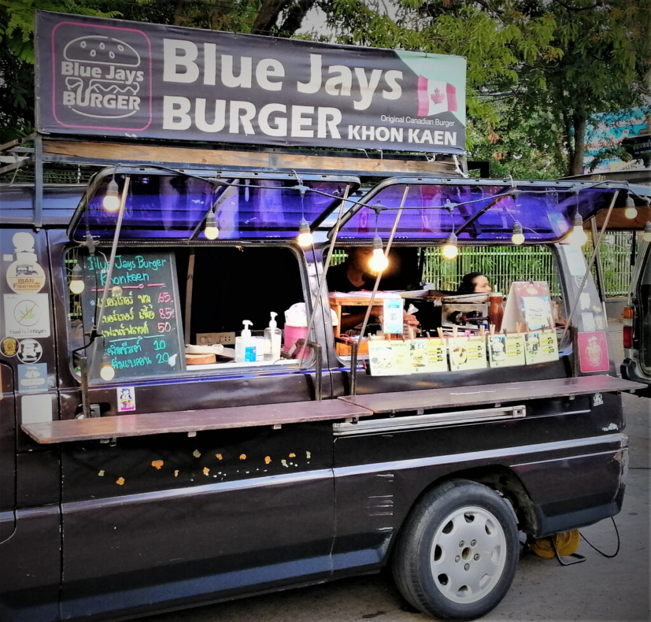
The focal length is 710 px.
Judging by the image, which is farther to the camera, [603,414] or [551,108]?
[551,108]

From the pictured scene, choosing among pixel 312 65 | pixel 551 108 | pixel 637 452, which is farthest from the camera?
pixel 551 108

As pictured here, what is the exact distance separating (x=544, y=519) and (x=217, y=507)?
2016mm

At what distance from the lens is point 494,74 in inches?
445

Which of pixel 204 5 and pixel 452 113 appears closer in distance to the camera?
pixel 452 113

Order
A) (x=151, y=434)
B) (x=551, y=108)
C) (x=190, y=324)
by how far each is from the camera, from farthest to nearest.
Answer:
1. (x=551, y=108)
2. (x=190, y=324)
3. (x=151, y=434)

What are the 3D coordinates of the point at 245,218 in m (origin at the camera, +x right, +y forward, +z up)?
(-0.43, 3.80, 0.50)

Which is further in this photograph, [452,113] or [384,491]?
[452,113]

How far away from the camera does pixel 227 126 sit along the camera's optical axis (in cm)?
416

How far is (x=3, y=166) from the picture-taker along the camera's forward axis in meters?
4.14

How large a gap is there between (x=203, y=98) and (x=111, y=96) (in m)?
0.53

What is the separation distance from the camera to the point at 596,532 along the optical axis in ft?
17.7

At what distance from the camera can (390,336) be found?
13.8ft

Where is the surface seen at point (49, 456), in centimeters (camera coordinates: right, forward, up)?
(-119, 305, -63)

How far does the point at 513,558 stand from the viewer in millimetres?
4098

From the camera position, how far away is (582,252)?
4.71m

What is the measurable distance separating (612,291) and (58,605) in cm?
1634

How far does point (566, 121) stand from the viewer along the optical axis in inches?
584

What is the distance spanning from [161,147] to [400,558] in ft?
8.84

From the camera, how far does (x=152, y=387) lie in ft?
11.1

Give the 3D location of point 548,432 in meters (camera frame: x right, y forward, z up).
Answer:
(1.32, 4.18, -0.72)

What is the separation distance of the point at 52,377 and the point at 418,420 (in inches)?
71.9

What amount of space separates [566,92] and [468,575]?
11.8m
